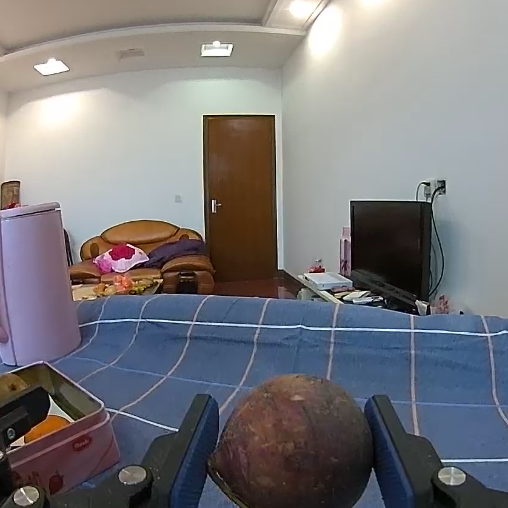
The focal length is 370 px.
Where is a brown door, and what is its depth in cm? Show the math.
Pixel: (238, 195)
Opposite edges: (204, 207), (276, 205)
Apparent size = √((276 − 204)² + (207 − 205)²) = 72 px
True size ≈ 85.8 cm
Depth = focal length × true size / apparent size = 370 × 85.8 / 72 = 440.9 cm
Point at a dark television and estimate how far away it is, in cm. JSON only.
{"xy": [390, 247], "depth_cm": 180.3}
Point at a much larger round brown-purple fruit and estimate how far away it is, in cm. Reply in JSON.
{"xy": [294, 449], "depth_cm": 9.0}
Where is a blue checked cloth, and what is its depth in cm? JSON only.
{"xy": [496, 374], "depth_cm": 34.3}
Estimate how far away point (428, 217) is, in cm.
150.1
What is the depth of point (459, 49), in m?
1.223
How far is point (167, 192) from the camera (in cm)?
401.3
